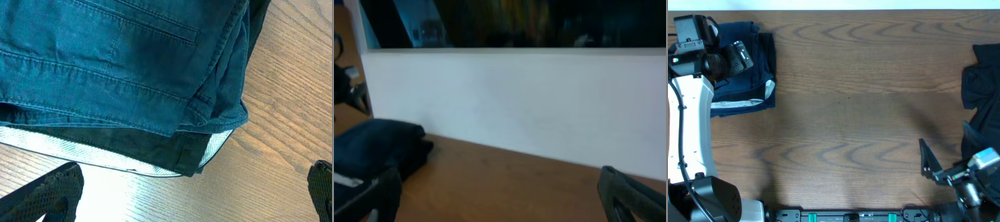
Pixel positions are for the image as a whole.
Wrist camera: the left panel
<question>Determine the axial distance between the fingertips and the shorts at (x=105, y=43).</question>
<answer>13.4 cm.</answer>
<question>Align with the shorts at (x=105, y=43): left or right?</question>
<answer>Left.</answer>
